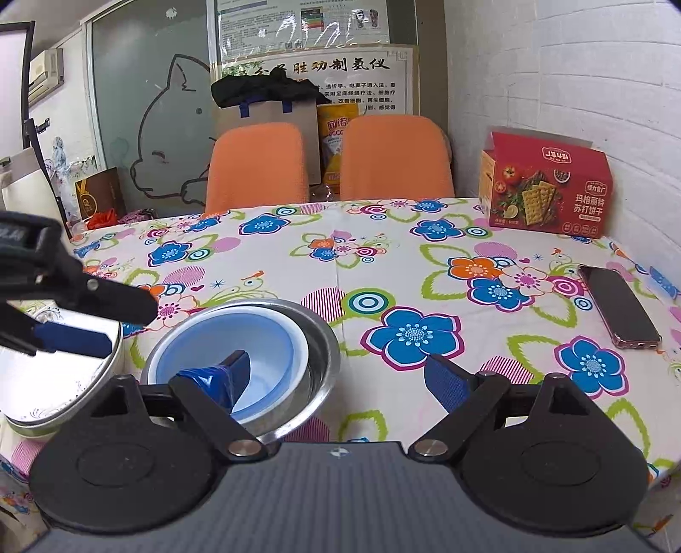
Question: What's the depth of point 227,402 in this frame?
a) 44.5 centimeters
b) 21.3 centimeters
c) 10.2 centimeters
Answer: c

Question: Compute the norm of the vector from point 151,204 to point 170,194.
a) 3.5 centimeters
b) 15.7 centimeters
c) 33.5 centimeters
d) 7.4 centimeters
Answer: b

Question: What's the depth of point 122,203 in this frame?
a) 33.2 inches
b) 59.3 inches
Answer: b

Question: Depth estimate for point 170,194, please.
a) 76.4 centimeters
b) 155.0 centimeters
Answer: b

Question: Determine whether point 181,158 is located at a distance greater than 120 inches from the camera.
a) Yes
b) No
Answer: b

